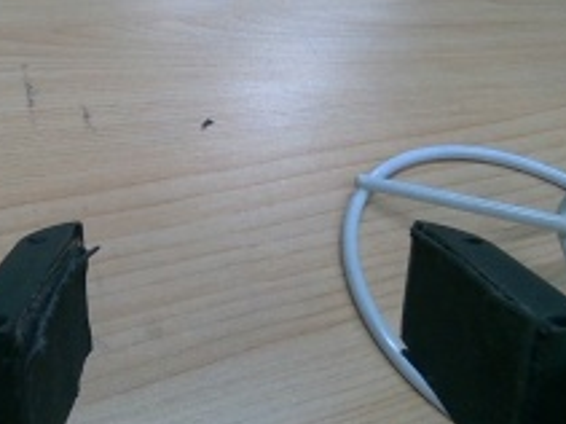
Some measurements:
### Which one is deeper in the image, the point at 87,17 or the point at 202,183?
the point at 87,17

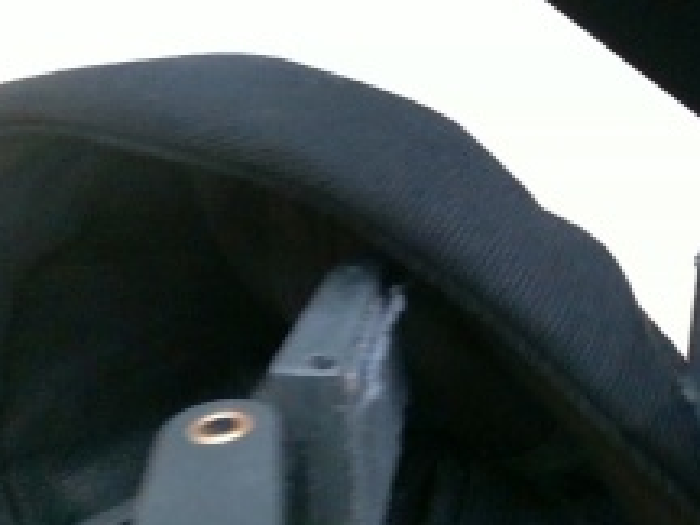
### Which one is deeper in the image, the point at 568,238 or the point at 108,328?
the point at 108,328

